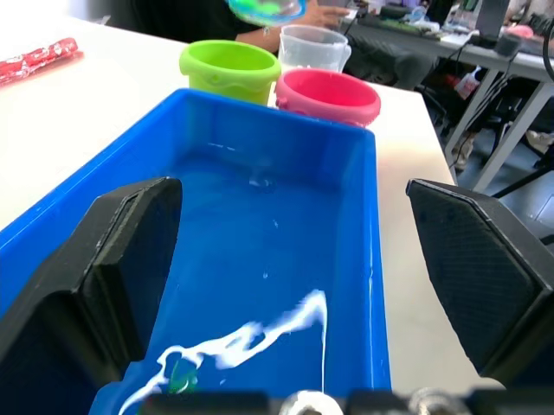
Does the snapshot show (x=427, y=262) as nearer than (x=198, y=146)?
Yes

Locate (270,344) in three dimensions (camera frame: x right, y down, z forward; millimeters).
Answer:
(-3, 84, 206)

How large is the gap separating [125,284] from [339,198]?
0.294 m

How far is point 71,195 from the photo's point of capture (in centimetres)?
19.5

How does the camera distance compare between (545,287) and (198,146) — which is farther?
(198,146)

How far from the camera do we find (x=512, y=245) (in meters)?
0.061

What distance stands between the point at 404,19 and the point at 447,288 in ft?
4.207

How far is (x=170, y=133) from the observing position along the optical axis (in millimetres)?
315

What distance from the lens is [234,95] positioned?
0.353m

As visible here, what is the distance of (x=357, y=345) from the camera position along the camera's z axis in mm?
164

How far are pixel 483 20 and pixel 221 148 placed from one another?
3.991 feet

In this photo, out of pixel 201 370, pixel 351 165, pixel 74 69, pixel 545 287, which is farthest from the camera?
pixel 74 69

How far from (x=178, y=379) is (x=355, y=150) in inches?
9.32

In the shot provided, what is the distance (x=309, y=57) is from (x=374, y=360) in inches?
16.84

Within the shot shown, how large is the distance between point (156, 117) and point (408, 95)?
53.5 cm

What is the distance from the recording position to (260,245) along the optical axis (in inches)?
10.84

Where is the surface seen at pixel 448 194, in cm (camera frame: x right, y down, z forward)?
(4.1, -0.3, 7.9)

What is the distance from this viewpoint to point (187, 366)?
7.36 inches

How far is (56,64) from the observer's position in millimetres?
518

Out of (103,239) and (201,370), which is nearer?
(103,239)

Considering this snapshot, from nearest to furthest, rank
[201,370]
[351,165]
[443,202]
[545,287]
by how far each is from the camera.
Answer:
[545,287] < [443,202] < [201,370] < [351,165]

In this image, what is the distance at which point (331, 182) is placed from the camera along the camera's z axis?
341mm

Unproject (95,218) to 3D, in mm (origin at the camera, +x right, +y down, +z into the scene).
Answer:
(-35, 2, 67)
